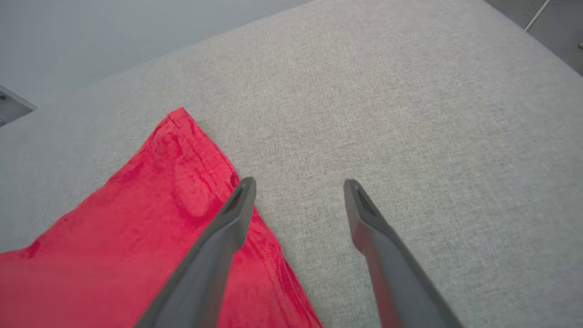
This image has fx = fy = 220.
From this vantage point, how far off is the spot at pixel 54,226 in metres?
About 0.20 m.

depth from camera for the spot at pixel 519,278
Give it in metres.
The spot at pixel 519,278 sits about 0.12 m away.

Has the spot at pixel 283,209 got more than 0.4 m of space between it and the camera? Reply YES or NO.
NO.

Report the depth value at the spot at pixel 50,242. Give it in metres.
The camera is 0.20 m from the spot at pixel 50,242.

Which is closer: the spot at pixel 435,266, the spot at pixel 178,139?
The spot at pixel 435,266, by the look of it.

